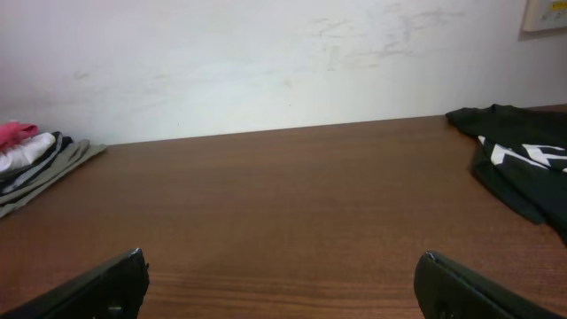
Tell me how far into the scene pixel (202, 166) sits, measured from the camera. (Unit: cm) 54.6 cm
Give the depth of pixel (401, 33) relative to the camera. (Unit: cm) 51.9 cm
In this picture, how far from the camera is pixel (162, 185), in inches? 19.9 in
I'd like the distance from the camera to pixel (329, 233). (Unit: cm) 34.3 cm
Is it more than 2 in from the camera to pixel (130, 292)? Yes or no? yes
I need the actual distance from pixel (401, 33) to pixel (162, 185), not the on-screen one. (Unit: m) 0.509 m
